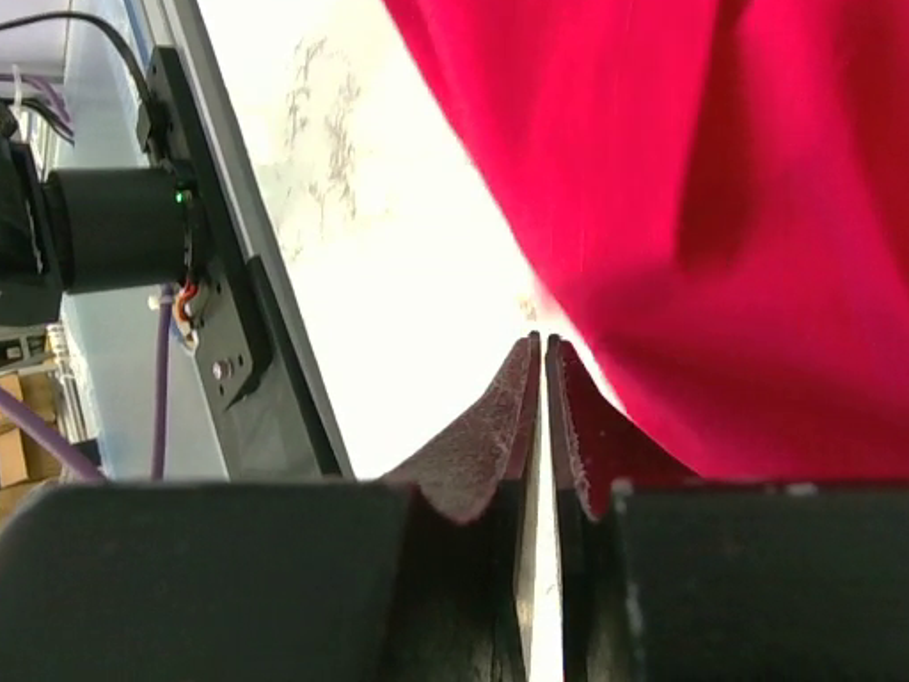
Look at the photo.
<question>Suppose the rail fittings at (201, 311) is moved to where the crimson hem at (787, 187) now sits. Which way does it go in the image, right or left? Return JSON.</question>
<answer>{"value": "right"}</answer>
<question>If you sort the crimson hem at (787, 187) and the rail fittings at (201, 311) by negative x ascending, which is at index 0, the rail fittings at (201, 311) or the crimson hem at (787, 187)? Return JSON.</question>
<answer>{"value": "the crimson hem"}</answer>
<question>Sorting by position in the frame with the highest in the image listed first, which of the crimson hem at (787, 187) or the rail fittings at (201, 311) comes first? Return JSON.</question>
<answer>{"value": "the crimson hem"}</answer>
